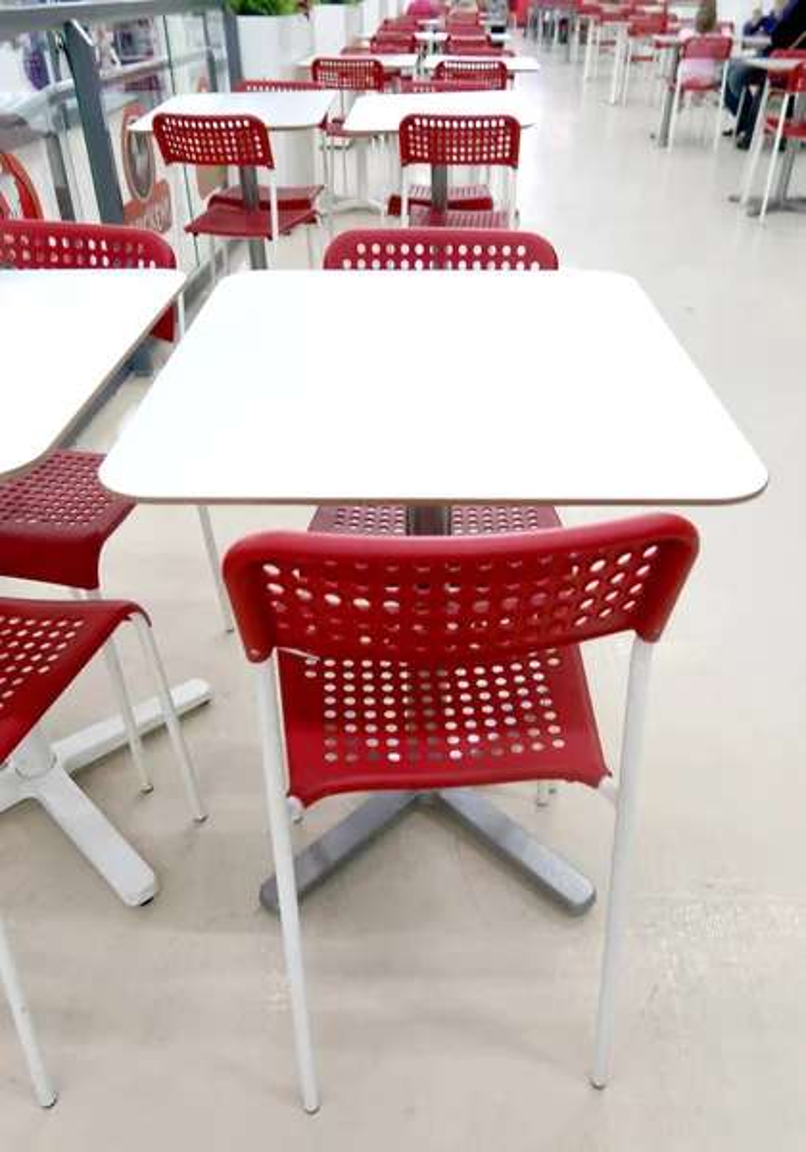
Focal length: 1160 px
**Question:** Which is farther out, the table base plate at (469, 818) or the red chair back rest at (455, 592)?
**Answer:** table base plate

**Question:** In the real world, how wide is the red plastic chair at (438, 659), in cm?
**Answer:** 40.9

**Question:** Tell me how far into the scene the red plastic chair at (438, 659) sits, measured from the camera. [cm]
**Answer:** 105.6

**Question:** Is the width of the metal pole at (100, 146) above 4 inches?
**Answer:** nope

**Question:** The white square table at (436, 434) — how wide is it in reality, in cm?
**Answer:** 65.6

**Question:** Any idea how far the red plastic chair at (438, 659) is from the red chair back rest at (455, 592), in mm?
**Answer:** 106

